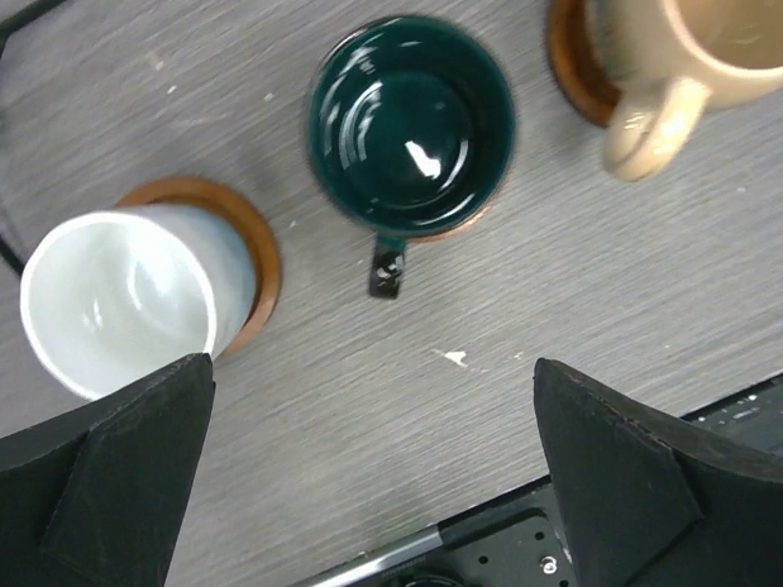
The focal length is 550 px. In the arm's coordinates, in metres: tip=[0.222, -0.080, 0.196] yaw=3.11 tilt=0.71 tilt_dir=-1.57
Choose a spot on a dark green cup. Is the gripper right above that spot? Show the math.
Dark green cup: at (413, 105)
Spot straight below the gripper: (380, 298)
Offset right in the image ~ 0.017 m
Offset up in the image ~ 0.098 m
Image right, in the arm's axes = (cos(yaw), sin(yaw)) = (cos(3.11), sin(3.11)) = (-1.000, 0.032)
Image up, in the arm's axes = (-sin(yaw), cos(yaw)) = (-0.032, -1.000)
Move = offset right * image right + offset up * image up = 0.017 * (-1.000, 0.032) + 0.098 * (-0.032, -1.000) = (-0.020, -0.097) m
Goal = tip + move = (0.222, -0.080) + (-0.020, -0.097) = (0.202, -0.177) m
Length of the move = sqrt((-0.020)**2 + (-0.097)**2) = 0.099 m
Lined up (within 0.02 m)? 0.099 >= 0.02, so no
